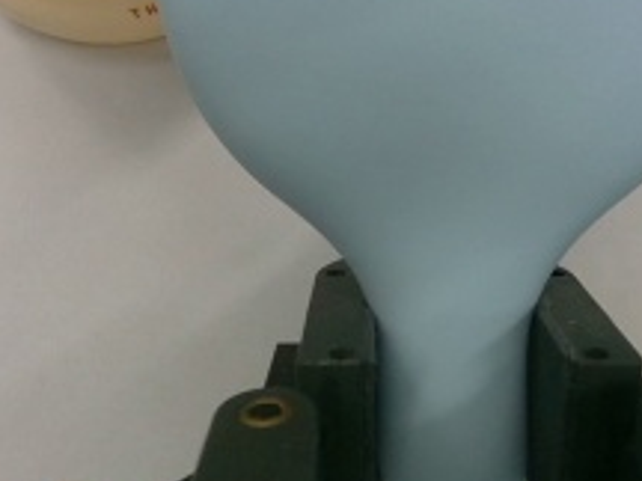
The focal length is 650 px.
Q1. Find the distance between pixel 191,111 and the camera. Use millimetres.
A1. 214

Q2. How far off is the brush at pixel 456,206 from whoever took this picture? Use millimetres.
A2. 73

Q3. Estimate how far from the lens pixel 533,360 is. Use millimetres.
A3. 80

